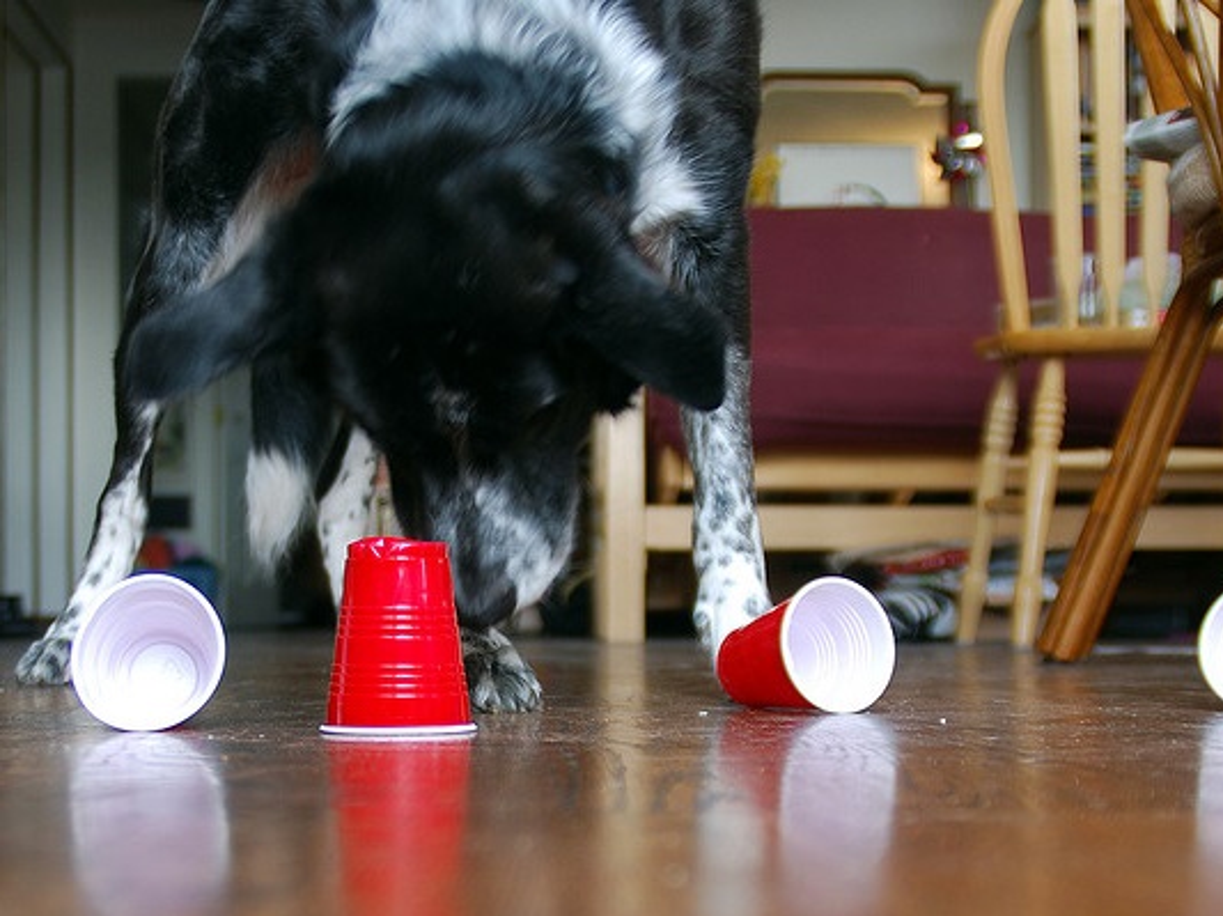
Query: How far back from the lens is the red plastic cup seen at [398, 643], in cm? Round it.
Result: 161
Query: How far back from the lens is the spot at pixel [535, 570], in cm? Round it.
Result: 187
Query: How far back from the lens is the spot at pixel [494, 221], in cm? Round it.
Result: 172
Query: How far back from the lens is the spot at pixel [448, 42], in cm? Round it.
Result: 185
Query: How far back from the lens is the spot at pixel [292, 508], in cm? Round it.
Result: 227
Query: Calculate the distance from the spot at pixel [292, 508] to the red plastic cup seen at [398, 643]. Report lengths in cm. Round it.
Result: 68
